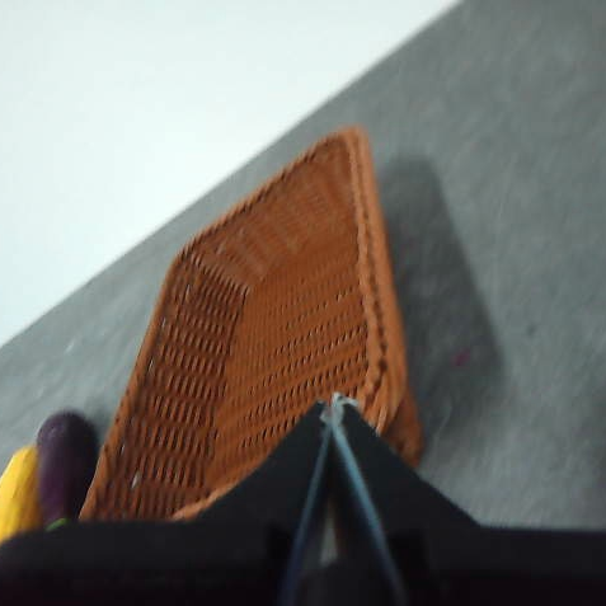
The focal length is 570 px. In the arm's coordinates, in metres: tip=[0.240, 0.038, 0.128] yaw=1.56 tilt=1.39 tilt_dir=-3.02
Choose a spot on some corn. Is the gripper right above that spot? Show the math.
Corn: pixel (6, 508)
Where the gripper would land: below the image
Error right in the image ≈ -0.369 m
Error up in the image ≈ 0.189 m
Image right, in the arm's axes = (cos(yaw), sin(yaw)) = (cos(1.56), sin(1.56)) = (0.011, 1.000)
Image up, in the arm's axes = (-sin(yaw), cos(yaw)) = (-1.000, 0.011)
Move = error right × image right + error up × image up = -0.369 × (0.011, 1.000) + 0.189 × (-1.000, 0.011) = (-0.193, -0.367) m
New position = tip + move = (0.240, 0.038) + (-0.193, -0.367) = (0.047, -0.329) m
Distance to move = √((-0.193)² + (-0.367)²) = 0.415 m
Lined up (within 0.02 m)? 0.415 ≥ 0.02, so no
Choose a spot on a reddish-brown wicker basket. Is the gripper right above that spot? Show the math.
Reddish-brown wicker basket: pixel (263, 344)
Where the gripper would land: below the image
Error right in the image ≈ -0.130 m
Error up in the image ≈ 0.225 m
Image right, in the arm's axes = (cos(yaw), sin(yaw)) = (cos(1.56), sin(1.56)) = (0.011, 1.000)
Image up, in the arm's axes = (-sin(yaw), cos(yaw)) = (-1.000, 0.011)
Move = error right × image right + error up × image up = -0.130 × (0.011, 1.000) + 0.225 × (-1.000, 0.011) = (-0.226, -0.128) m
New position = tip + move = (0.240, 0.038) + (-0.226, -0.128) = (0.014, -0.090) m
Distance to move = √((-0.226)² + (-0.128)²) = 0.260 m
Lined up (within 0.02 m)? 0.260 ≥ 0.02, so no
